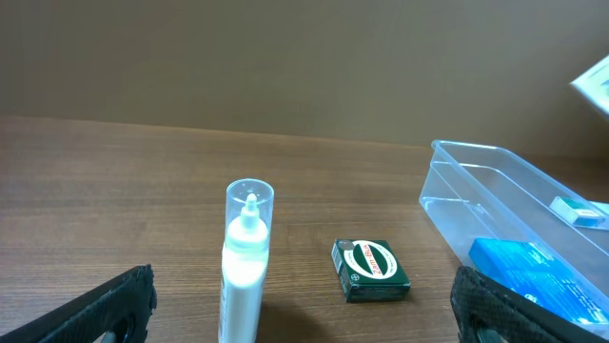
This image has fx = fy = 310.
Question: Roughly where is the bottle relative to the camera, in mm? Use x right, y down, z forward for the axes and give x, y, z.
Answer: (-38, 63, 179)

